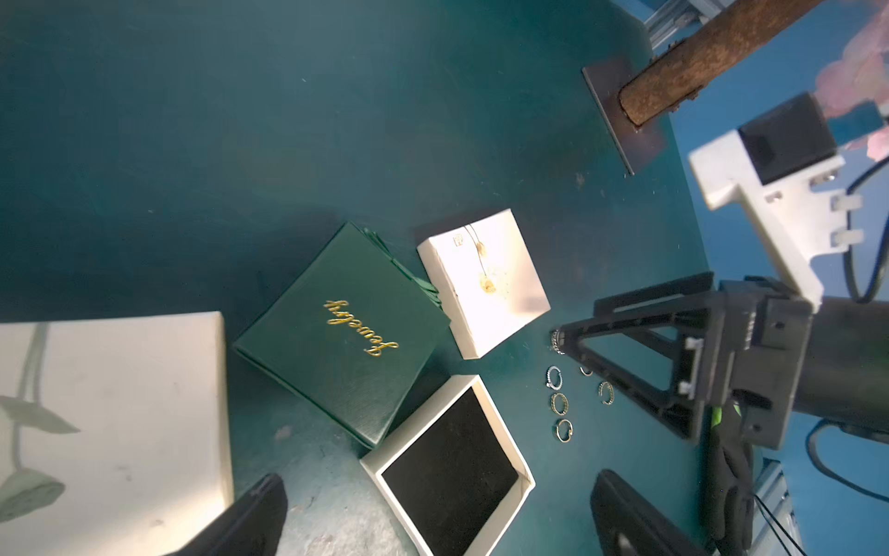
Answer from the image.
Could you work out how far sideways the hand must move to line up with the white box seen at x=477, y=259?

For the white box seen at x=477, y=259: 1.1 in right.

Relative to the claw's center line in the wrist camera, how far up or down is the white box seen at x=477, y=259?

Should be 0.2 in up.

